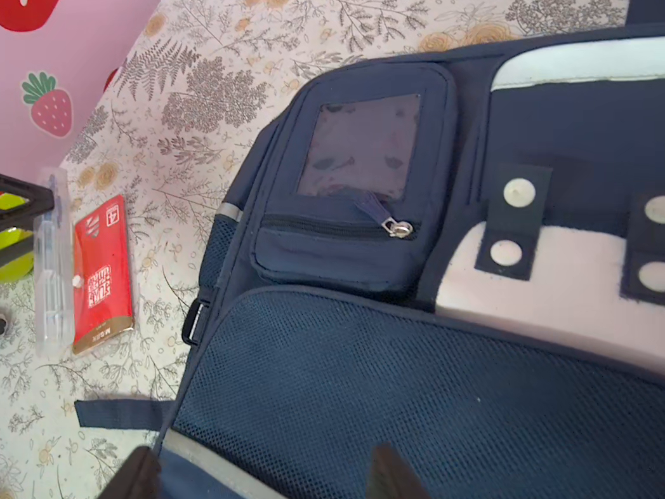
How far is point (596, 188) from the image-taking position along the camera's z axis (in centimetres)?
24.3

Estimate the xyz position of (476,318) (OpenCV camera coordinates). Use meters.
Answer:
(0.068, 0.031, 0.225)

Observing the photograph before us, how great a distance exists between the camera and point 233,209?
0.35 meters

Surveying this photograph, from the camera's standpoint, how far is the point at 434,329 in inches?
8.59

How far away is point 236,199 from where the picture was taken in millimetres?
358

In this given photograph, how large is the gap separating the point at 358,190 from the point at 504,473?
0.566 ft

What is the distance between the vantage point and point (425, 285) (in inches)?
9.44

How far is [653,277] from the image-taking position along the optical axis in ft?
0.70

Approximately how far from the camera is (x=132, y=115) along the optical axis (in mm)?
531

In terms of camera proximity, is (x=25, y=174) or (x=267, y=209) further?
(x=25, y=174)

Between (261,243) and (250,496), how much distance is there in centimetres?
14.4

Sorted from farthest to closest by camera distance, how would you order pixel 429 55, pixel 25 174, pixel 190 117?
pixel 25 174 → pixel 190 117 → pixel 429 55

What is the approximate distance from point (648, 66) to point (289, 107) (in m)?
0.23

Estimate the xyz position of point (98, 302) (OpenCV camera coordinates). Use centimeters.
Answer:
(-25.2, 5.3, 42.5)

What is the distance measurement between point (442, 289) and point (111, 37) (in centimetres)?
65.4

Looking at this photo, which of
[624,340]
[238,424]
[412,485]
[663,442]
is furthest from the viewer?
[238,424]

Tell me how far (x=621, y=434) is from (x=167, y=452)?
205 millimetres

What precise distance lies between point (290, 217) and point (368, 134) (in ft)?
0.27

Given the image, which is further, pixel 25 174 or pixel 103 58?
pixel 103 58

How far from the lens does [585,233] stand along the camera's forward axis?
235 mm

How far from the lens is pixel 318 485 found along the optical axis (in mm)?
200

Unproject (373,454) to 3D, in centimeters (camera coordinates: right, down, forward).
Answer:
(0.8, 4.1, 9.6)

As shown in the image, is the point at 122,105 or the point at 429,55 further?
the point at 122,105
